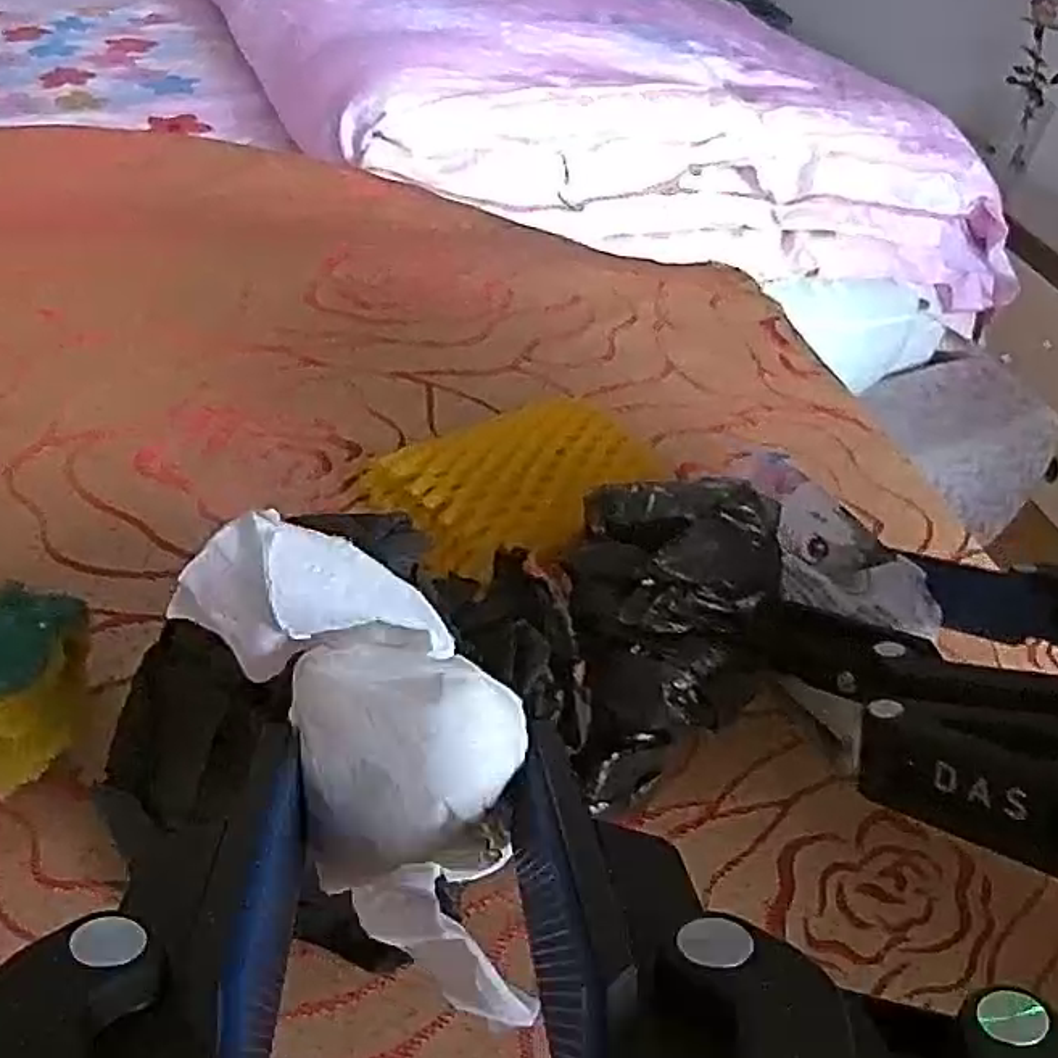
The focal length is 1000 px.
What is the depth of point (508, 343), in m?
0.333
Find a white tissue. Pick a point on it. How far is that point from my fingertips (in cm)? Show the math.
Where the fingertips would meet: pixel (398, 776), depth ≈ 13.1 cm
White tissue: pixel (414, 741), depth ≈ 10.5 cm
Ahead = object depth − fingertip depth = 10.5 − 13.1 = -2.6 cm
Right of the fingertips ≈ 0.2 cm
Down from the fingertips ≈ -1.1 cm
Straight-line distance = √(ahead² + right² + down²) = √((-2.6)² + 0.2² + (-1.1)²) = 2.8 cm
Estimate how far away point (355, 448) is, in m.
0.274
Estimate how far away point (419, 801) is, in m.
0.104
